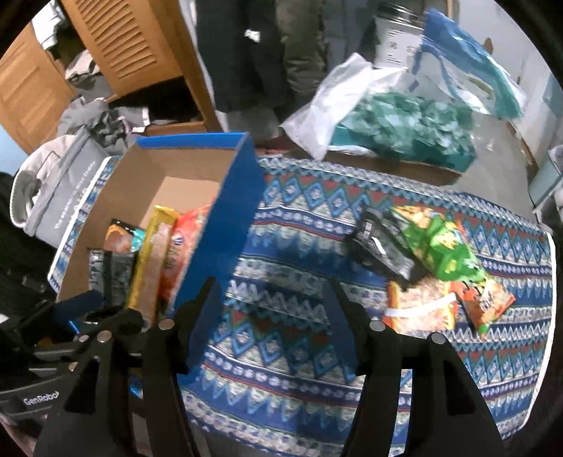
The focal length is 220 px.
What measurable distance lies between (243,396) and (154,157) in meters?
0.40

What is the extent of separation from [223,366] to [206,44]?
24.27 inches

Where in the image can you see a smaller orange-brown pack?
(488, 300)

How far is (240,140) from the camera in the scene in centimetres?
24.7

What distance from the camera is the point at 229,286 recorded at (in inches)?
10.92

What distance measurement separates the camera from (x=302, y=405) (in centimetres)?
19.5

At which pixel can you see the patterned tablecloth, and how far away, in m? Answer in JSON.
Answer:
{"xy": [302, 225], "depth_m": 0.286}

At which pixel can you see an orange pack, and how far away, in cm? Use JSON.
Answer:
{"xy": [420, 304], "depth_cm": 20.5}

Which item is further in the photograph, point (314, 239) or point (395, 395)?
point (314, 239)

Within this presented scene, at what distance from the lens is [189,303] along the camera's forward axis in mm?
89

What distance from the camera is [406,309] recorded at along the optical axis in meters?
0.21

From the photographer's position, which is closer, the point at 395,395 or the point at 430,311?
the point at 395,395

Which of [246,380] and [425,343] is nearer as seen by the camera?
[425,343]

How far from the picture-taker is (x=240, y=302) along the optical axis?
0.837 ft

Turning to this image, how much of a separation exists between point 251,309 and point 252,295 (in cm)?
1.7

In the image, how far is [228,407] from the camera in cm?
19.3

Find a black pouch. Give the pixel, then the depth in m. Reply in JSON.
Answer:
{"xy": [384, 243], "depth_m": 0.229}

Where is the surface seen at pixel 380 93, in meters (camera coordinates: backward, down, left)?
(-0.348, -0.269, -0.201)

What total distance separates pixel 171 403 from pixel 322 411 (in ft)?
0.77

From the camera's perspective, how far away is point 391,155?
0.40 m

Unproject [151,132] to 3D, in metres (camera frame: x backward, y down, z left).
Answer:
(-0.788, -0.430, 0.575)
